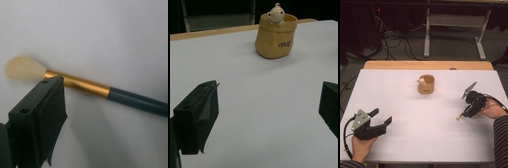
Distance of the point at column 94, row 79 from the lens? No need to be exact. about 115 millimeters
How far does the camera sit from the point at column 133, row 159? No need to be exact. about 112 millimeters
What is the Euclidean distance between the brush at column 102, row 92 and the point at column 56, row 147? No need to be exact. about 41 millimeters
